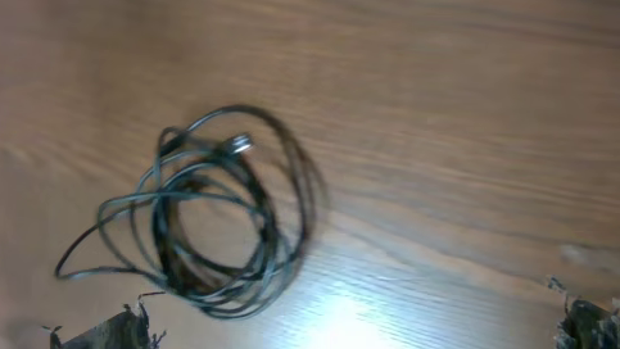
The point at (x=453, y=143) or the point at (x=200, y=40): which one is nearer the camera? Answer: The point at (x=453, y=143)
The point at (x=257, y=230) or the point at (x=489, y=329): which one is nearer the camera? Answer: The point at (x=489, y=329)
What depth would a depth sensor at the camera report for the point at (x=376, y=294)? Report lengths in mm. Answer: Roughly 348 mm
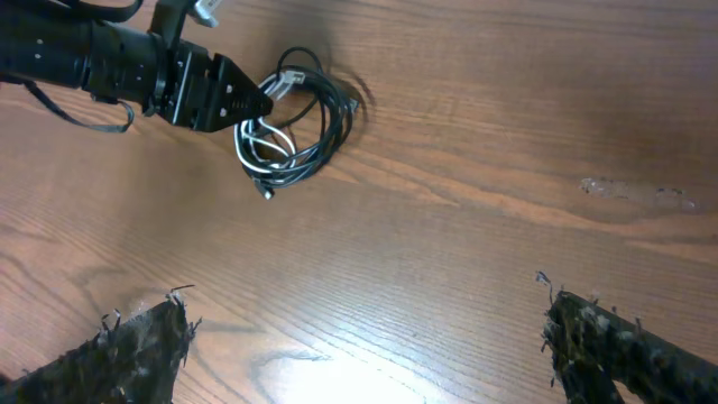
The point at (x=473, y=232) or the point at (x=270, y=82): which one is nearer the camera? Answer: The point at (x=473, y=232)
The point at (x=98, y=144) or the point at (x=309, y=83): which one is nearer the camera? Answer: The point at (x=309, y=83)
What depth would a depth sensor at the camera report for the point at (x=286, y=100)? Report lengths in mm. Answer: Roughly 444 mm
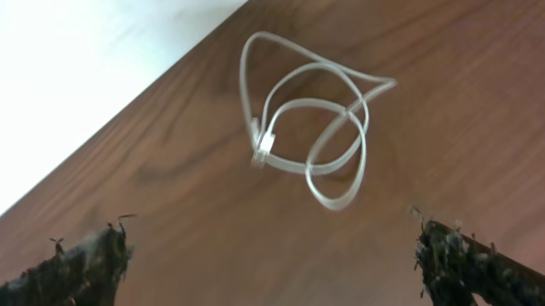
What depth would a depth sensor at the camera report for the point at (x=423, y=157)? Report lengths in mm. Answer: Roughly 244 mm
